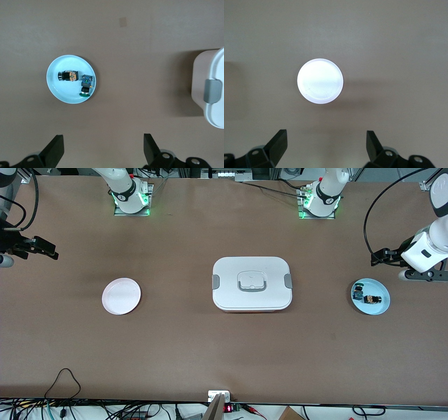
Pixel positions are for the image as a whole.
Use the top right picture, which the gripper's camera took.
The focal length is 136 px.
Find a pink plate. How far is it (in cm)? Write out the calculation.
Position in the image: (320, 81)
Edge pixels: (297, 81), (343, 81)
Span in the image = 343 - 297 = 46 px
Physical span ≈ 18.5 cm
Distance from the camera = focal length · physical span / span in the image = 136 · 18.5 / 46 = 54.7 cm
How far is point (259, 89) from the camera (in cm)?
56.7
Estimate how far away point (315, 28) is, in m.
0.524
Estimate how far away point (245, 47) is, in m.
0.540
